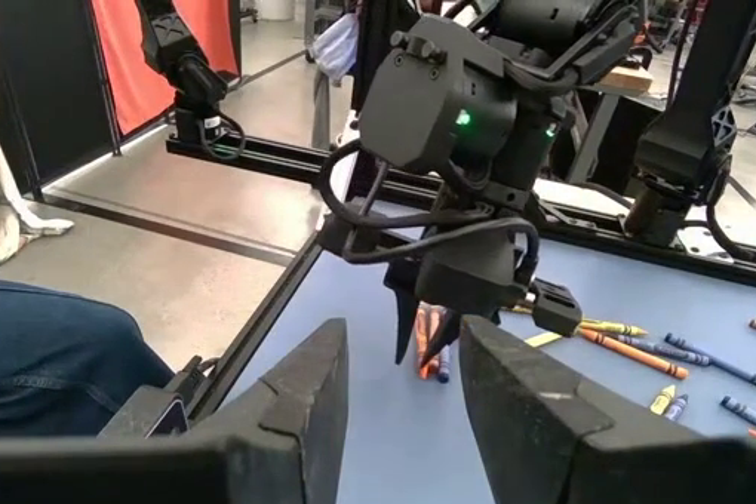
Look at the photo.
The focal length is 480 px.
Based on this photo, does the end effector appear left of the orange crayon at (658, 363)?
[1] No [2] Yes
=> [2] Yes
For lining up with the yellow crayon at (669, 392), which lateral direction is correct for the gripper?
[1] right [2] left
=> [1] right
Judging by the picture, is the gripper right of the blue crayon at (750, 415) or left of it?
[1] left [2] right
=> [1] left
